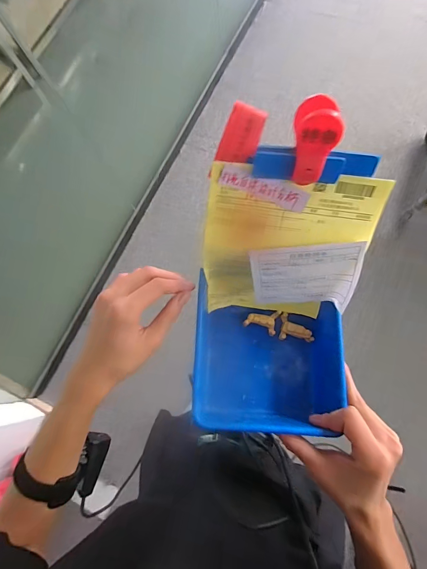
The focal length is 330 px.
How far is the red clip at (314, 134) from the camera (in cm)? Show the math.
Opposite edges: (319, 93), (317, 181)
True size ≈ 6.3 cm
Size in the image = sqrt((319 - 317)^2 + (181 - 93)^2) = 88 px
Depth = focal length * true size / size in the image = 330 * 6.3 / 88 = 23.6 cm
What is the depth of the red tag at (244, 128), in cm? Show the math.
Opposite edges: (250, 105), (231, 162)
True size ≈ 4.5 cm
Size in the image = sqrt((250 - 231)^2 + (162 - 105)^2) = 60 px
Depth = focal length * true size / size in the image = 330 * 4.5 / 60 = 24.8 cm
